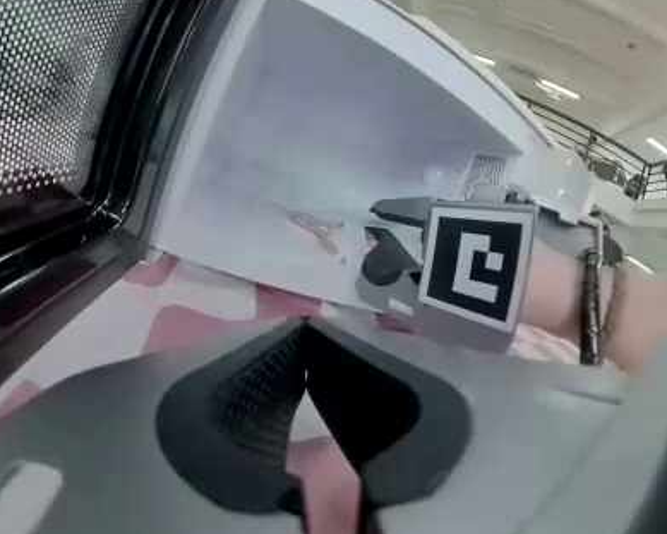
- How far is the spot at pixel (357, 6) from me, looking through this camera?
Options: 0.078 m | 0.116 m
- 0.116 m
- How far back from the lens is the spot at pixel (403, 364)?
Options: 0.081 m | 0.164 m | 0.115 m | 0.235 m
- 0.081 m
- how far between the spot at pixel (108, 330) and the spot at pixel (95, 102)
Options: 0.066 m | 0.270 m | 0.134 m
- 0.134 m
- In this image, is the spot at pixel (132, 256) over 0.2 m away from the camera?
Options: Yes | No
- No
- Could you estimate how far the spot at pixel (494, 45) is from the camera?
Options: 4.884 m | 2.107 m | 3.208 m | 1.384 m
- 3.208 m
- For this image, is the camera closer to the spot at pixel (108, 330) or not, when compared with the spot at pixel (95, 102)?
Options: No | Yes
- No
- So how far away from us is the spot at pixel (90, 354) in this picture?
Options: 0.225 m | 0.034 m | 0.064 m | 0.120 m
- 0.120 m
